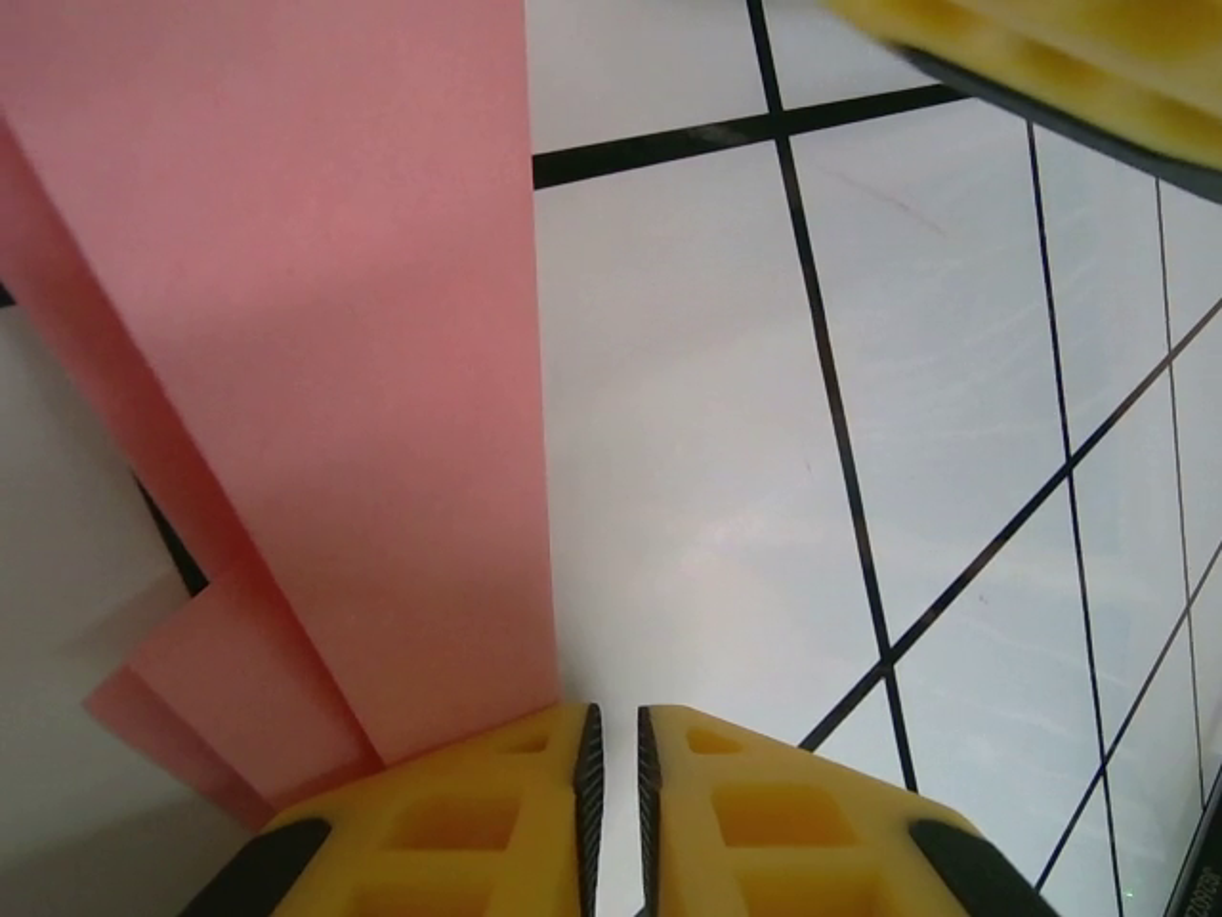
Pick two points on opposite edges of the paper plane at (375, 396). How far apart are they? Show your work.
Real size ≈ 3.8 cm
Edge pixels: (96, 412), (542, 388)
Size in pixels = √((542 − 96)² + (412 − 388)²) = 447 px
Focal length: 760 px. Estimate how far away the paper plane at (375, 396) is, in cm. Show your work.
Distance from the camera = focal length × real size / size in pixels = 760 × 3.8 / 447 = 6.5 cm
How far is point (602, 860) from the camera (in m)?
0.101
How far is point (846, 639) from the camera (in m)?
0.137
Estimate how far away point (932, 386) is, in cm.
15.4
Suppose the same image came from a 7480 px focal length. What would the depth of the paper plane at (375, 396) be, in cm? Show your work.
Distance from the camera = focal length × real size / size in pixels = 7480 × 3.8 / 447 = 63.6 cm
